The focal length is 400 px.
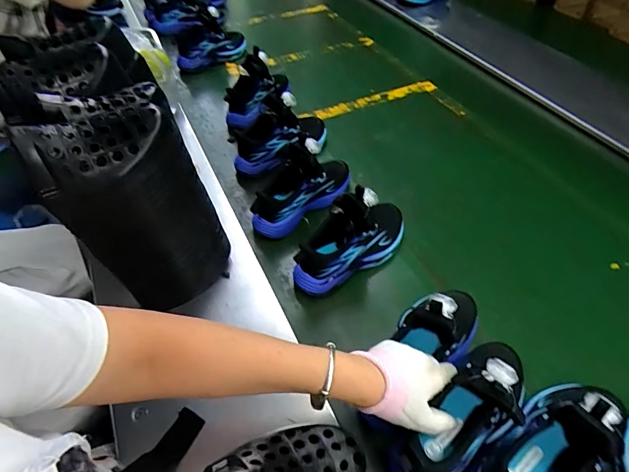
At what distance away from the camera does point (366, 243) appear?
0.607 metres

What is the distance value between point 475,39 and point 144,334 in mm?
1377

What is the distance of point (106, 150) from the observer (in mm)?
392

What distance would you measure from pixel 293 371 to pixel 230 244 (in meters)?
0.305

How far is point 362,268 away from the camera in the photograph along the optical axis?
2.058 ft

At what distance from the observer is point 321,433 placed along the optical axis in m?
0.353

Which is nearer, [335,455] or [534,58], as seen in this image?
[335,455]

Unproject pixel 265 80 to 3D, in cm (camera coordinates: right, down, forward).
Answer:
(-10.6, -33.9, 87.2)

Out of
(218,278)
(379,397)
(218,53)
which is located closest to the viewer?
(379,397)

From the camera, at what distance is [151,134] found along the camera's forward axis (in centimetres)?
40.5

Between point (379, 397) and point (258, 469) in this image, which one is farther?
point (379, 397)

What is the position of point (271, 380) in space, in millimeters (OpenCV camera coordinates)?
(-39, 133, 365)

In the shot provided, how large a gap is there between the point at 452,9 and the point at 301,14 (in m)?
0.538

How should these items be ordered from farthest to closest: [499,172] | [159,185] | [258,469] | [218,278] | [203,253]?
1. [499,172]
2. [218,278]
3. [203,253]
4. [159,185]
5. [258,469]

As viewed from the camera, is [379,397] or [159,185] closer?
[379,397]

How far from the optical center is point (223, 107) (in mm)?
883

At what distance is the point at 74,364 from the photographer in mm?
267

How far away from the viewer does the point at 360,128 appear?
2.862 feet

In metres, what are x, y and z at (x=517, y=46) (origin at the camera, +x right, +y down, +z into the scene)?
(0.677, -0.630, 1.327)

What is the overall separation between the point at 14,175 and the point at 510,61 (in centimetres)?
164.6

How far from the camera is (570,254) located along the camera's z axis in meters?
0.810

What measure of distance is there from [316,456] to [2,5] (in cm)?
113.2

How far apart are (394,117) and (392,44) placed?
0.516 metres
